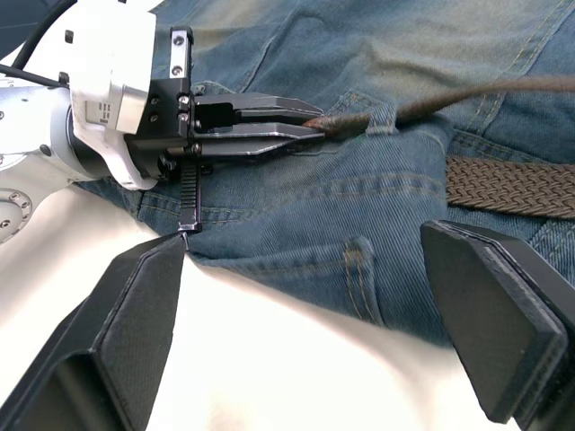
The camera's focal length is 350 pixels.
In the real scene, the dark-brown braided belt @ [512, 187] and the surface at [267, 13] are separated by 30 centimetres, point to point.
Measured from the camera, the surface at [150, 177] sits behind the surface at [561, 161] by 7 centimetres.
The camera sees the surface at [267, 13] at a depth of 35 centimetres.
